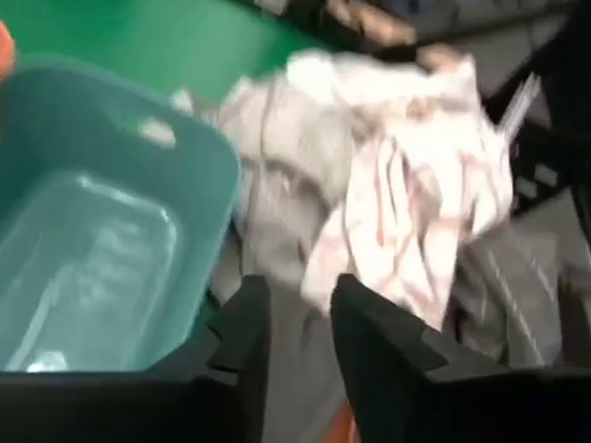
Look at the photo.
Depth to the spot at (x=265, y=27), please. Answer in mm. 614 mm
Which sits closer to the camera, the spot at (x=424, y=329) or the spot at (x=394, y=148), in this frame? the spot at (x=424, y=329)
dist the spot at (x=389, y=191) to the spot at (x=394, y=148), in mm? 48 mm
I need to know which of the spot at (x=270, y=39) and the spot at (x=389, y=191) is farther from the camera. the spot at (x=270, y=39)
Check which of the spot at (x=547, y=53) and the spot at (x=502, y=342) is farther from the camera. the spot at (x=547, y=53)
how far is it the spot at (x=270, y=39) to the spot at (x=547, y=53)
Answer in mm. 415 mm
